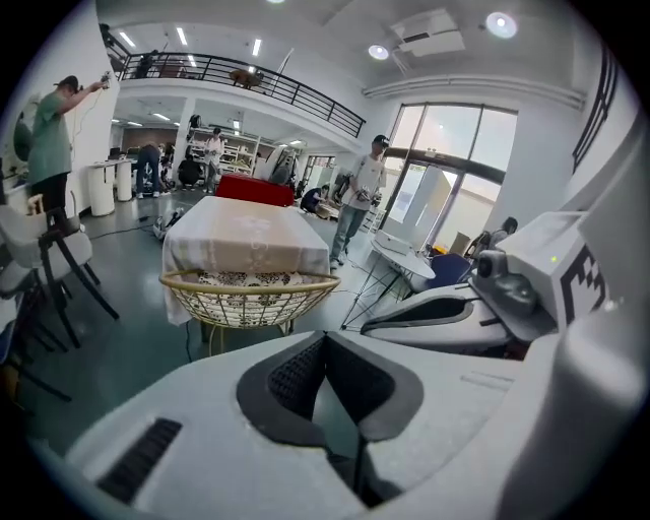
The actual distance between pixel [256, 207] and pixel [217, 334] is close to 0.80 m.
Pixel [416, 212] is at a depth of 2.48 m.
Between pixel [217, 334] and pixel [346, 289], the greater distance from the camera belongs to pixel [346, 289].
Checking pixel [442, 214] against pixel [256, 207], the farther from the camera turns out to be pixel [442, 214].
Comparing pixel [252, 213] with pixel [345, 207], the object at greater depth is pixel [345, 207].
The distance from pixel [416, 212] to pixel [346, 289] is 2.03 m.
